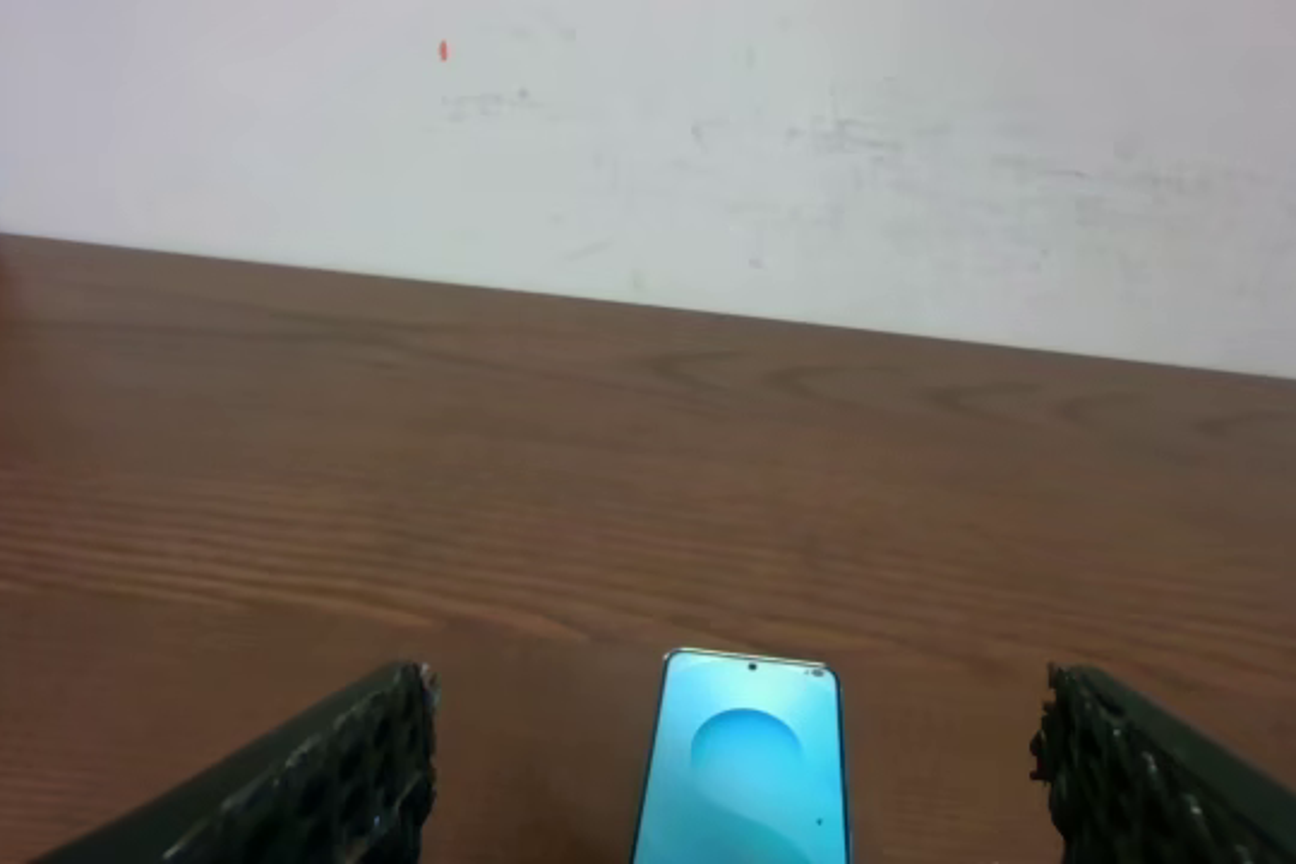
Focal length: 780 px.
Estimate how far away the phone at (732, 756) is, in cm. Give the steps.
Actual size ≈ 6.8 cm
Edges: (651, 756), (843, 756)
Apparent size = 843 - 651 = 192 px
Depth = focal length * actual size / apparent size = 780 * 6.8 / 192 = 27.6 cm
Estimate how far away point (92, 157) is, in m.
0.56
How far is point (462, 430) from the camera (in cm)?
43.8
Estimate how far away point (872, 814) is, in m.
0.27
